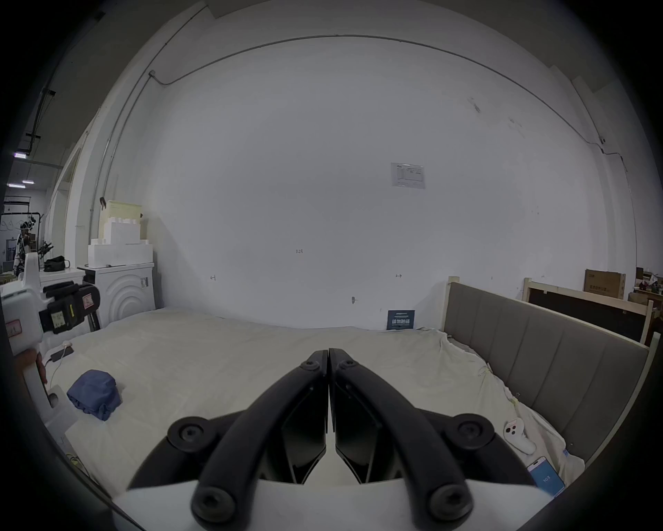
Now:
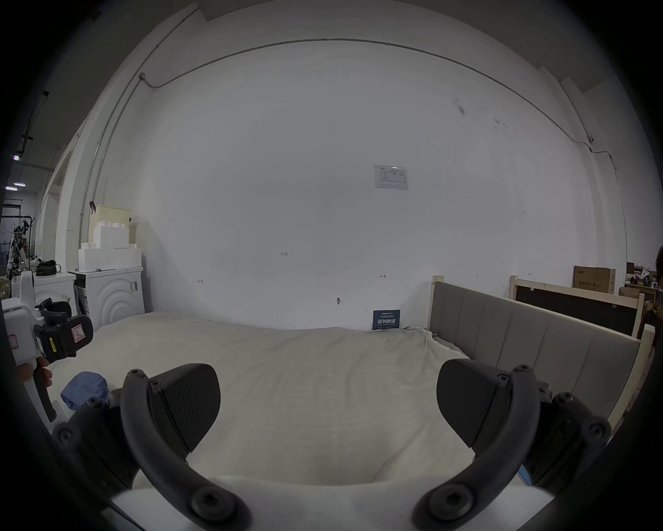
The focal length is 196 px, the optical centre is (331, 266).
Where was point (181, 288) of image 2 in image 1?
[196, 284]
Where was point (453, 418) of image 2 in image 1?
on the gripper
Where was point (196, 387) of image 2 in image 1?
on the gripper
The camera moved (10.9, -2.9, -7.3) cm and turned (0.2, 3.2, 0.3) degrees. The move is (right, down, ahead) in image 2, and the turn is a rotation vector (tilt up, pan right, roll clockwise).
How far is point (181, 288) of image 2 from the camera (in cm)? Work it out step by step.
Same point in image 1: (196, 284)
Lens distortion: too large to triangulate
Depth: about 120.4 cm
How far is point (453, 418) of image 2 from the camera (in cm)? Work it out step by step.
Same point in image 1: it moves with the camera, so can't triangulate
Depth: about 6.3 cm
